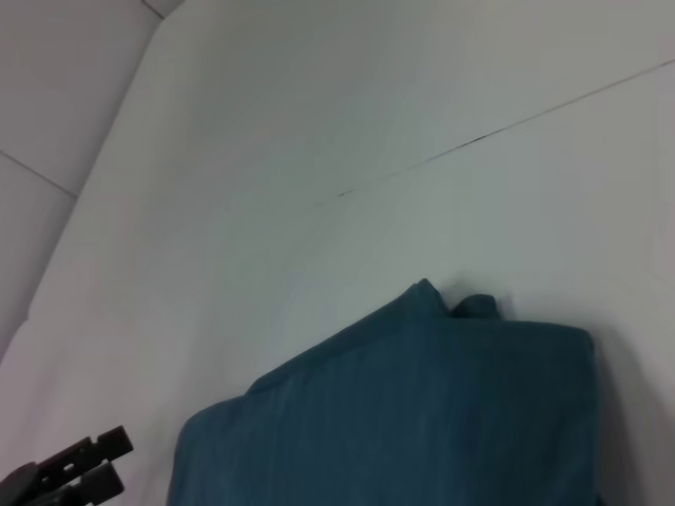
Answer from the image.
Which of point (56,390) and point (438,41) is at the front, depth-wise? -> Point (438,41).
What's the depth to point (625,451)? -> 24.9 centimetres.
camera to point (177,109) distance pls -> 85.2 centimetres.
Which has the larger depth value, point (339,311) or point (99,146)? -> Point (99,146).
